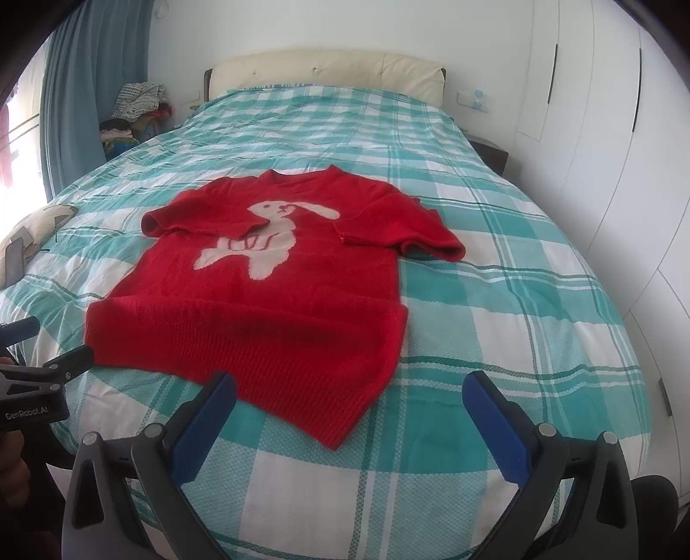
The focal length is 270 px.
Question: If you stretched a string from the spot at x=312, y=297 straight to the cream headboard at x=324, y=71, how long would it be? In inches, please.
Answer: About 65.9 inches

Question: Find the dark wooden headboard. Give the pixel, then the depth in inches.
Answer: Not in view

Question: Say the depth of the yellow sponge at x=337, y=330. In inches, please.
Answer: No yellow sponge visible

